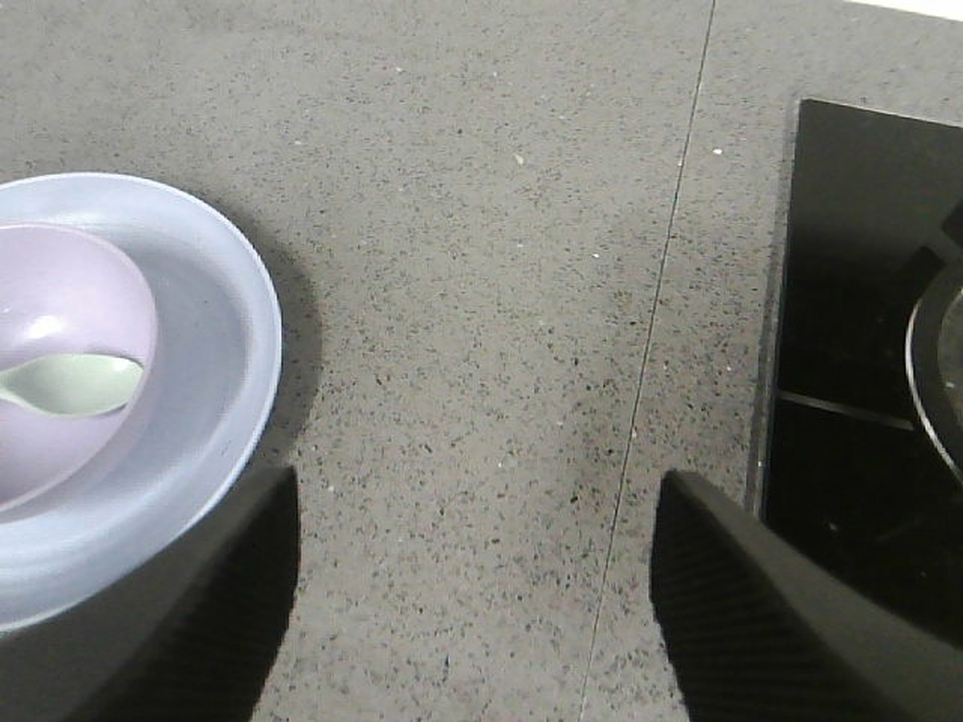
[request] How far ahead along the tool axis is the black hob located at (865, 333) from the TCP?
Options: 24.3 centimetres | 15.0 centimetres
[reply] 24.3 centimetres
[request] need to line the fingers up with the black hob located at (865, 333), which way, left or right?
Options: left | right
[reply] right
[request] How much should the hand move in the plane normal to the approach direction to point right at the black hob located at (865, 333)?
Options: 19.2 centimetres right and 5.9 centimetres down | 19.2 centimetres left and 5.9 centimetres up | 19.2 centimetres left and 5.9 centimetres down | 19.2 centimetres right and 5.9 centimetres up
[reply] 19.2 centimetres right and 5.9 centimetres down
